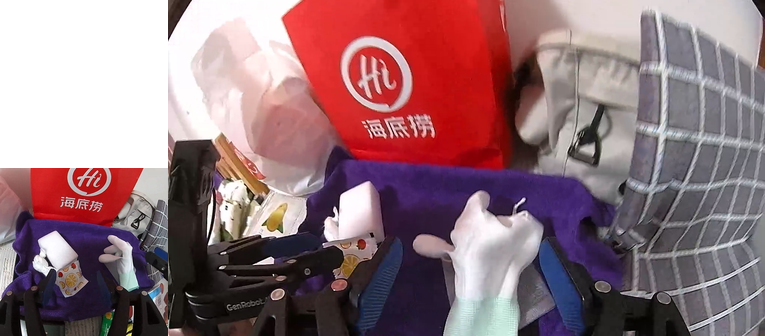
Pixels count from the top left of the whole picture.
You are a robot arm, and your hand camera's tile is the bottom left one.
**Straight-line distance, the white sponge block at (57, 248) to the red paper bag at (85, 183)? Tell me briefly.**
About 14 cm, straight-line.

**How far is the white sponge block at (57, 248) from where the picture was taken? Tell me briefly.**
Roughly 18 cm from the viewpoint.

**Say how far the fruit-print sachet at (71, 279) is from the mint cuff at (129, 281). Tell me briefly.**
Somewhere around 14 cm.

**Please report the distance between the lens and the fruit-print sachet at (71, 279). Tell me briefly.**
Maybe 16 cm.

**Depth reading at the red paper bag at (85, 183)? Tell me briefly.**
14 cm.

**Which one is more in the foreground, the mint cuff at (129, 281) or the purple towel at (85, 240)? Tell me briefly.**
The mint cuff is the nearer one.

